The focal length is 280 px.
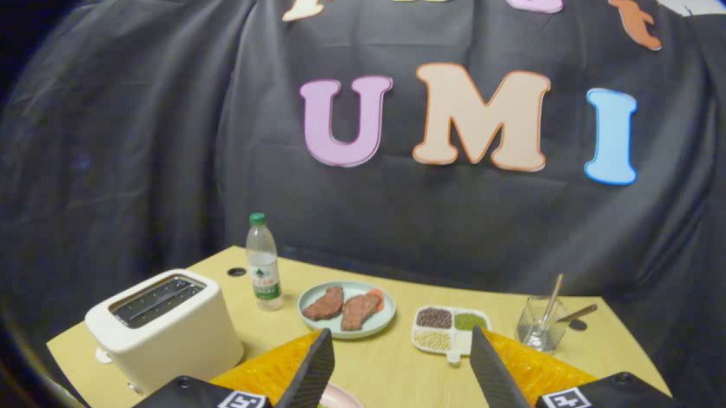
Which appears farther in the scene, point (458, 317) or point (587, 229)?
point (587, 229)

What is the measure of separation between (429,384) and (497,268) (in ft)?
1.558

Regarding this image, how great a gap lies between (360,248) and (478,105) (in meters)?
0.581

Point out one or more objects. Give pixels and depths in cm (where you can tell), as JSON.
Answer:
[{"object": "water bottle", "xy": [263, 270]}, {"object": "cream toaster", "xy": [163, 327]}, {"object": "stick", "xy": [553, 297], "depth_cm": 41.6}, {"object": "table", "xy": [402, 384], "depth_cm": 36.5}]

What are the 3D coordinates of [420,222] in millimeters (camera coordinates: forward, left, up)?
(777, -159, -59)

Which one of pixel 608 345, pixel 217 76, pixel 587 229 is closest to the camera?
pixel 608 345

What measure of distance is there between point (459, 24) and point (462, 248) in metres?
0.754

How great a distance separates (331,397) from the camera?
0.314 meters

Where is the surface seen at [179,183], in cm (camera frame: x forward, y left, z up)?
(81.7, 62.9, 8.9)

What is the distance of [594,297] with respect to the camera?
0.587 metres

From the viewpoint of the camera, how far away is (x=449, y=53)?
65.8 cm

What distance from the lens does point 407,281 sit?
826 mm

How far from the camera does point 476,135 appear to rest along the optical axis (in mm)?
674

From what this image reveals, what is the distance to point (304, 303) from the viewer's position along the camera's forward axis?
57.0 cm

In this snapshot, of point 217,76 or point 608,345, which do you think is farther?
point 217,76

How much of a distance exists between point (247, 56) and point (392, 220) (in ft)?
2.921

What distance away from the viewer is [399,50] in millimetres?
707

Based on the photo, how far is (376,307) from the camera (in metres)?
0.571
